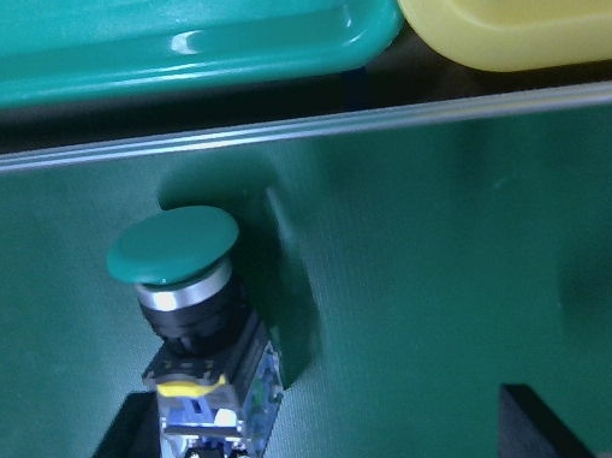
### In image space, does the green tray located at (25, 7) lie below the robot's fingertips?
No

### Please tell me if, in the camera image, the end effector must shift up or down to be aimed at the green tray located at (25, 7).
Up

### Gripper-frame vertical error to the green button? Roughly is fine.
Up: 4 centimeters

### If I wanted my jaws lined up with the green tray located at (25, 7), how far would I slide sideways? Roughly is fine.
Left: 12 centimeters

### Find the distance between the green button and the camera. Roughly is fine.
Approximately 16 centimeters

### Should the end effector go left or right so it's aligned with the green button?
Left

